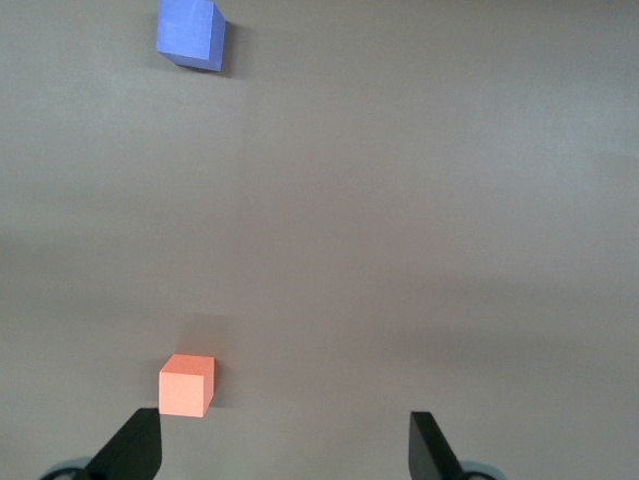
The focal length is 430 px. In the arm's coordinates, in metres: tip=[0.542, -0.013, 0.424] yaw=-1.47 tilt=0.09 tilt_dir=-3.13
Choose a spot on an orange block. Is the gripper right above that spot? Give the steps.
Orange block: pixel (186, 377)
Where the gripper would land: (308, 244)
Offset right in the image ≈ -0.164 m
Offset up in the image ≈ -0.167 m
Image right, in the arm's axes = (cos(yaw), sin(yaw)) = (cos(-1.47), sin(-1.47)) = (0.101, -0.995)
Image up, in the arm's axes = (-sin(yaw), cos(yaw)) = (0.995, 0.101)
Move = offset right * image right + offset up * image up = -0.164 * (0.101, -0.995) + (-0.167) * (0.995, 0.101) = (-0.183, 0.146) m
Target = tip + move = (0.542, -0.013) + (-0.183, 0.146) = (0.359, 0.133) m
Length of the move = sqrt((-0.183)^2 + 0.146^2) = 0.234 m
Lined up (within 0.02 m)? 0.234 >= 0.02, so no
